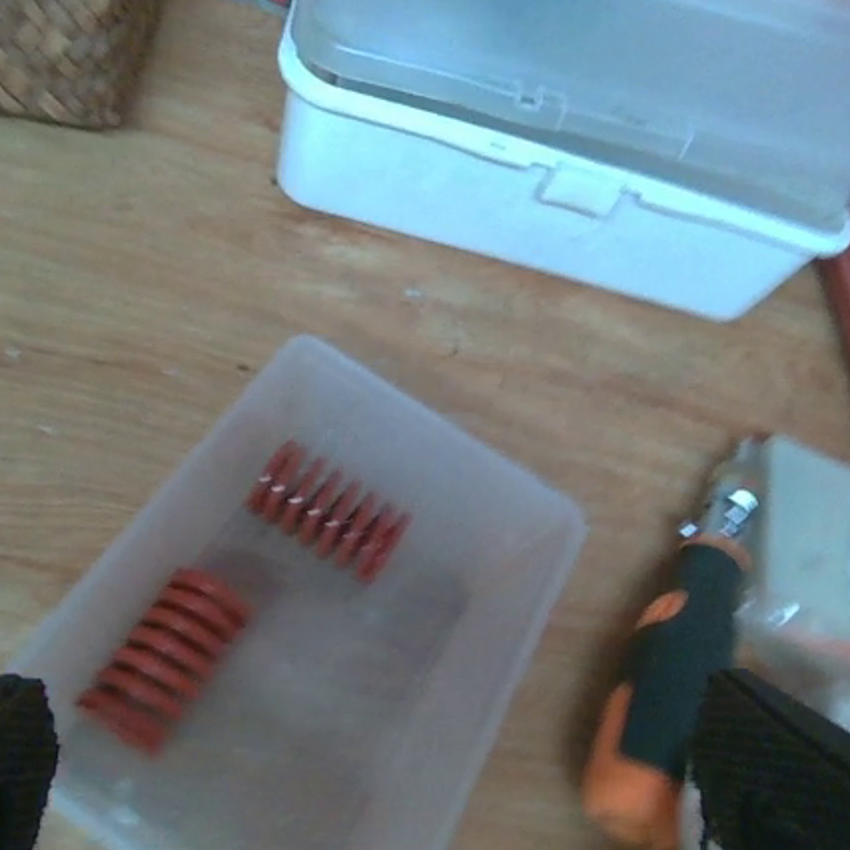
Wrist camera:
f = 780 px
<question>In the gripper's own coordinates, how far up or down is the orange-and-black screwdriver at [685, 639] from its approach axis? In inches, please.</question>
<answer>You'd move 4.4 in down.</answer>
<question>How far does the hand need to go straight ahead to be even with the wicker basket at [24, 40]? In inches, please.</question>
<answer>Approx. 10.6 in.</answer>
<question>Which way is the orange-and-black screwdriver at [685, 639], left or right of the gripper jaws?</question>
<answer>The orange-and-black screwdriver at [685, 639]? right.</answer>
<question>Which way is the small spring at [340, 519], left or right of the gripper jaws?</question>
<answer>Left for the small spring at [340, 519].</answer>
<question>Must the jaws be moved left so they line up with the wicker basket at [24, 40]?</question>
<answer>Yes.</answer>
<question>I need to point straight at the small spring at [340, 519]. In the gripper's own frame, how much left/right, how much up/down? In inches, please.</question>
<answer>Move the gripper 0.5 in left and 2.8 in down.</answer>
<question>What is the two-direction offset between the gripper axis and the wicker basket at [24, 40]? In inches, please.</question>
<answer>Shift 5.5 in left and 3.0 in up.</answer>
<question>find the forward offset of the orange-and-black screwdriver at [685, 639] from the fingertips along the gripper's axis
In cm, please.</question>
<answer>That'd be 14.3 cm.</answer>
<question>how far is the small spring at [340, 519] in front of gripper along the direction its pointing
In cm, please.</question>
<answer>15.3 cm.</answer>
